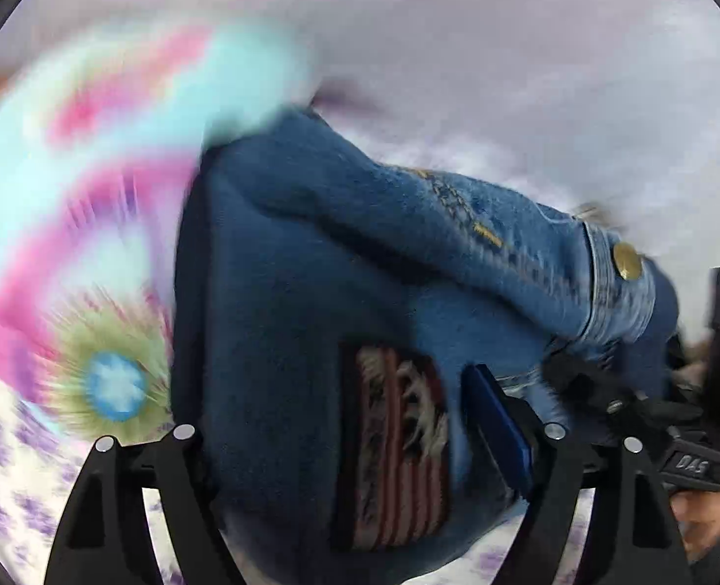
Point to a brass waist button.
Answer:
(627, 261)

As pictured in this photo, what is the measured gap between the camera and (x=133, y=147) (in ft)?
0.43

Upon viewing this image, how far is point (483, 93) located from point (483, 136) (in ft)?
0.22

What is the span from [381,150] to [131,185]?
29.8cm

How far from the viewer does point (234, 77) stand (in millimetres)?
183

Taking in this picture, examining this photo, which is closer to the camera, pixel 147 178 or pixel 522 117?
pixel 147 178

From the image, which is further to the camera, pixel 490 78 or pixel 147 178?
pixel 490 78

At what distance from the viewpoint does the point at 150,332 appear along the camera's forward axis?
0.13 m

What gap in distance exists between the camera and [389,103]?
0.33m

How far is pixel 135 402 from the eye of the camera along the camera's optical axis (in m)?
0.11

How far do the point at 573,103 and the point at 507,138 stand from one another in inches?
4.28

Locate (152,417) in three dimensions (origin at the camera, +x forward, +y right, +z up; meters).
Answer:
(0.117, -0.105, -0.063)

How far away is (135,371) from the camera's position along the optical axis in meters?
0.12

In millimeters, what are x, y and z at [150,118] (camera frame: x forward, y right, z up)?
(139, -139, 115)

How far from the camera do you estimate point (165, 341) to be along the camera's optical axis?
130 mm

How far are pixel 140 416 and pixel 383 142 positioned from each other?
0.38 m

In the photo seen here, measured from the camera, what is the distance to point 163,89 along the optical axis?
5.81 inches

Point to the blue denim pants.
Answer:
(350, 275)

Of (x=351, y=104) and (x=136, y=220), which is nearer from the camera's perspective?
(x=136, y=220)

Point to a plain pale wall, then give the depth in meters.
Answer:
[468, 69], 0.257 meters
